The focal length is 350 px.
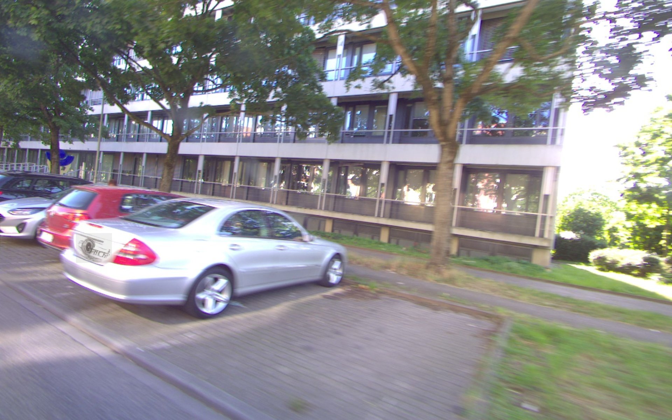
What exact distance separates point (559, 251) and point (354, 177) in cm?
1496

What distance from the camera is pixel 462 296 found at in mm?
6808

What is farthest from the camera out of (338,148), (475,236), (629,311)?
(338,148)

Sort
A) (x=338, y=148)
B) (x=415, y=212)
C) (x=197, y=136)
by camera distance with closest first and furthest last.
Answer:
(x=415, y=212) < (x=338, y=148) < (x=197, y=136)

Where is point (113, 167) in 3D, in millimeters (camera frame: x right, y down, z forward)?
(-22478, -5005, 34733)

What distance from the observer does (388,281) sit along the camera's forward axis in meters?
7.52

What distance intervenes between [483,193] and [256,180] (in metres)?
15.3

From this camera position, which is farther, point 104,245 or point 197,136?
point 197,136

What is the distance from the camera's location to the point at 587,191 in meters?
45.8

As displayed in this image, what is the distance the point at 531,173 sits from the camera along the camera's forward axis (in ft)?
52.1

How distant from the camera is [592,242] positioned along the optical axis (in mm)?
22824

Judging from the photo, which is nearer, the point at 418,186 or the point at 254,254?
the point at 254,254

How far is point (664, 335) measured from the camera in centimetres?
564

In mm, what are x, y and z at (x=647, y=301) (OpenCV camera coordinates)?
(7882, 2012, 8789)

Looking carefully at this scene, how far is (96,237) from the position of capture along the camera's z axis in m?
3.82

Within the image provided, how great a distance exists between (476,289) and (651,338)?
2.88 m

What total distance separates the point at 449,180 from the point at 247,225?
17.5 ft

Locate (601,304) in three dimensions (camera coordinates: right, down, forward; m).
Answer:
(5.49, 1.70, 7.19)

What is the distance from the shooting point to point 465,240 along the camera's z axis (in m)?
17.2

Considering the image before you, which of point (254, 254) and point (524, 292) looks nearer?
point (254, 254)

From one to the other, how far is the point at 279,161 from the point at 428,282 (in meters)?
16.3

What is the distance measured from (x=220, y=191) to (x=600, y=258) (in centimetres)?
2423

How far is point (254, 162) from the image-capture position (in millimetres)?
25150
